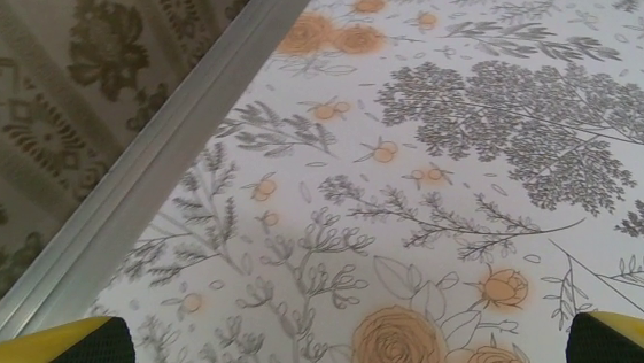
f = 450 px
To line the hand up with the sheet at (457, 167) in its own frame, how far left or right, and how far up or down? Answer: Right 6.1 cm / down 3.1 cm
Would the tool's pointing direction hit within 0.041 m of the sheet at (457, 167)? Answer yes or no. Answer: No
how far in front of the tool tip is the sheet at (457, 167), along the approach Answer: Approx. 14.8 cm
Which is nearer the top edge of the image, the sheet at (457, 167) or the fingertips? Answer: The sheet at (457, 167)
